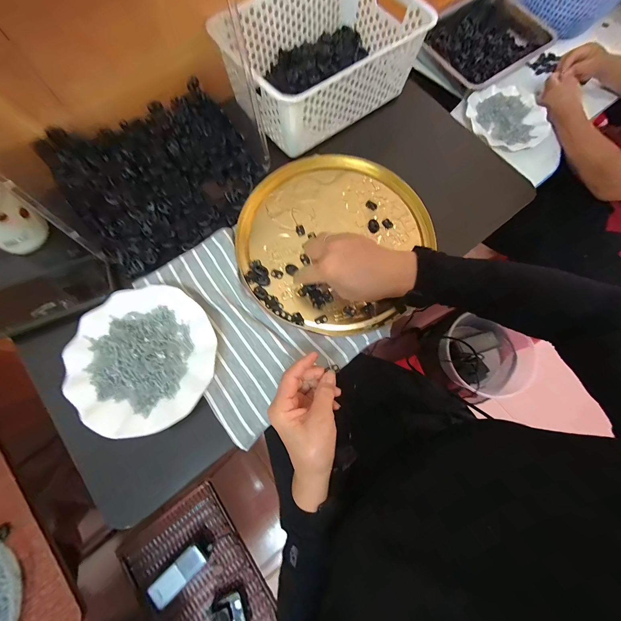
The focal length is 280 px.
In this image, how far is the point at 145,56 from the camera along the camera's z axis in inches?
17.91

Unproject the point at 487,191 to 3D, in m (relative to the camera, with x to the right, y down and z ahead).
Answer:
(0.356, -0.239, 0.557)

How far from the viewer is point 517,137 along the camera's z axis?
627 millimetres

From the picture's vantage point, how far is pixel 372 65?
0.417m

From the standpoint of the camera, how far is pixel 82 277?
0.488 meters

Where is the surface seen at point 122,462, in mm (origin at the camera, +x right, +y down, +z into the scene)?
(-241, 194, 356)

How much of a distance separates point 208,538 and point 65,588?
273 mm

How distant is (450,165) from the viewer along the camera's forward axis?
23.22 inches

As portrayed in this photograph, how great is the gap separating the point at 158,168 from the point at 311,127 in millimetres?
249

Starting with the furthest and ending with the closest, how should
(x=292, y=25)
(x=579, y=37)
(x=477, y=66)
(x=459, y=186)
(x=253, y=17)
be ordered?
(x=579, y=37)
(x=477, y=66)
(x=459, y=186)
(x=292, y=25)
(x=253, y=17)

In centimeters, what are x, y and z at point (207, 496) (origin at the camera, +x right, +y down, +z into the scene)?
(-26.1, 47.3, 70.6)

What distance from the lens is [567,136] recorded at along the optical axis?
61.6 cm

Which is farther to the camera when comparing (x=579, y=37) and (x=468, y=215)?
(x=579, y=37)

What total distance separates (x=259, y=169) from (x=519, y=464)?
584 millimetres

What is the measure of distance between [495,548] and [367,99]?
0.688m

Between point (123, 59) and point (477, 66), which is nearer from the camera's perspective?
point (123, 59)

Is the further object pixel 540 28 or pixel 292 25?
pixel 540 28

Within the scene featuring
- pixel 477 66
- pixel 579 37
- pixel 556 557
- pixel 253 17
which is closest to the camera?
pixel 556 557

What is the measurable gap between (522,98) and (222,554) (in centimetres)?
131.4

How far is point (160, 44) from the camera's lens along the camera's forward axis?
0.455 m

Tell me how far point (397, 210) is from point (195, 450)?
0.486m

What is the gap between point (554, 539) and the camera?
13.07 inches

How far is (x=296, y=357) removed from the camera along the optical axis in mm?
385
